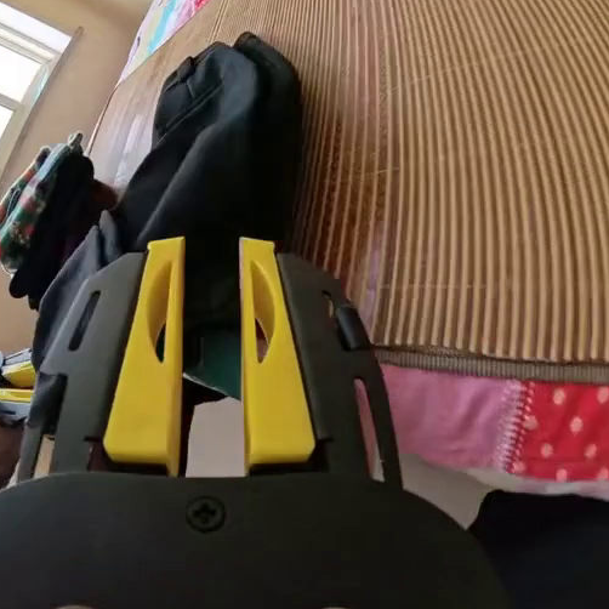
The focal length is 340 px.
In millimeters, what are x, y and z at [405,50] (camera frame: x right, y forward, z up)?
(123, 292, 250)

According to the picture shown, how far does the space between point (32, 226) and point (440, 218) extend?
696 millimetres

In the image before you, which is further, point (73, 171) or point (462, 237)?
point (73, 171)

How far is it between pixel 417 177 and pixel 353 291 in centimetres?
10.6

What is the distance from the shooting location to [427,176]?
261 mm

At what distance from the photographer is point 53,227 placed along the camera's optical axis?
21.43 inches

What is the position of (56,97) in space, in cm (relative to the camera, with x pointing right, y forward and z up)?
(-126.2, 124.1, 109.4)

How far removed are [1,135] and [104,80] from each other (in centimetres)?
68.7

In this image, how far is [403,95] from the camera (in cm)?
28.8

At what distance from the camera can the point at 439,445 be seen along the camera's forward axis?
0.230 m

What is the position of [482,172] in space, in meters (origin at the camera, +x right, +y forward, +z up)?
(0.139, 0.234, 0.090)

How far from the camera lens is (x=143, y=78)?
2.818 ft

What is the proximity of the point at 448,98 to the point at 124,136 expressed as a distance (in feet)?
2.932

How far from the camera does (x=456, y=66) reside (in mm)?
257

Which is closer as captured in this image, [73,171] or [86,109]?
[73,171]

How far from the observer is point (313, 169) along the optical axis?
33.8 cm

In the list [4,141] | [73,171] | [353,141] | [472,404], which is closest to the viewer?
[472,404]

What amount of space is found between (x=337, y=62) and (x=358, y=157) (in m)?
0.154

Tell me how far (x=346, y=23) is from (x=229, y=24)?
372 mm

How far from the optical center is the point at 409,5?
0.976ft

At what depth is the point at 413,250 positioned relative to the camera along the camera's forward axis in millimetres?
257

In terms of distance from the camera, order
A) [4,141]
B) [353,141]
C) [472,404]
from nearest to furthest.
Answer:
[472,404]
[353,141]
[4,141]

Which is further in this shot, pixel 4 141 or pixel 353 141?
pixel 4 141
